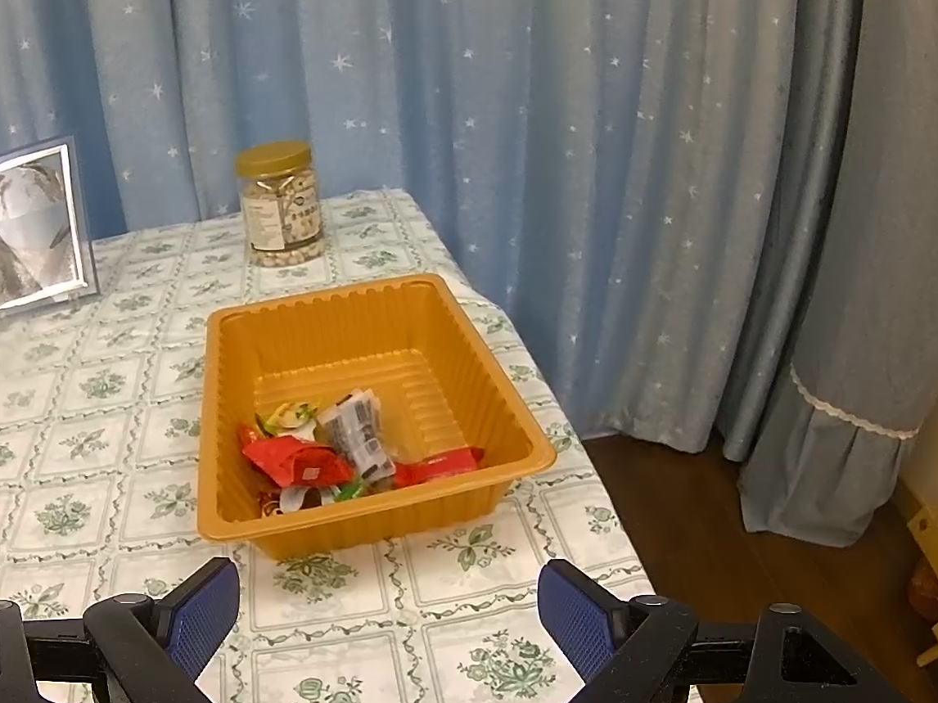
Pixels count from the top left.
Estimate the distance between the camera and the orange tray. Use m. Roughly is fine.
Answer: 0.42
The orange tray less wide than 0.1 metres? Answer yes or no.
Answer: No
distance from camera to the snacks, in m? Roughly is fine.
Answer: 0.44
